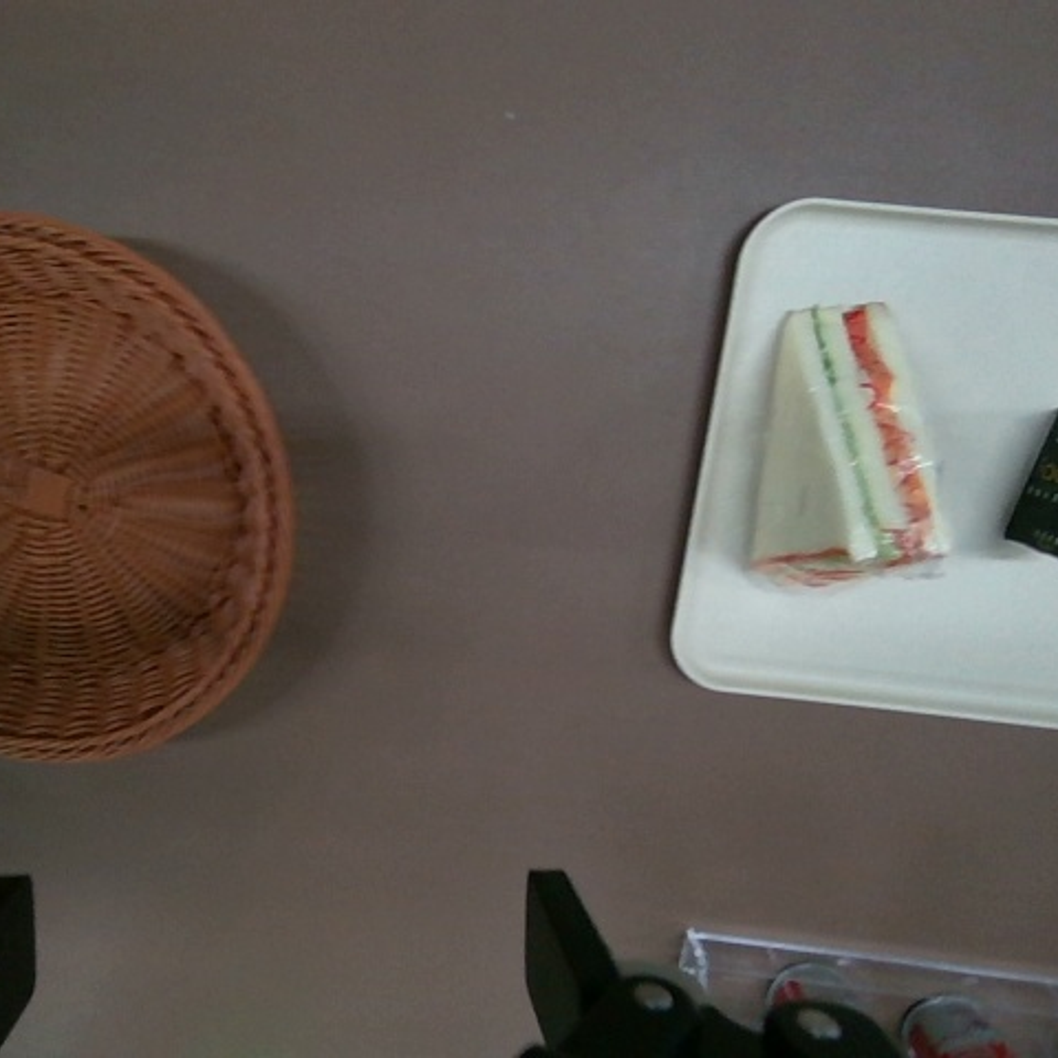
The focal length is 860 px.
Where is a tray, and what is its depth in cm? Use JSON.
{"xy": [997, 296], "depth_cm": 43.3}
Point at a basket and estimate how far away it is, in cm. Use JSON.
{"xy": [27, 505], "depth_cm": 49.3}
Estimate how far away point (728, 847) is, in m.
0.52
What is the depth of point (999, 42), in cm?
40.8
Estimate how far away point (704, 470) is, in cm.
46.6
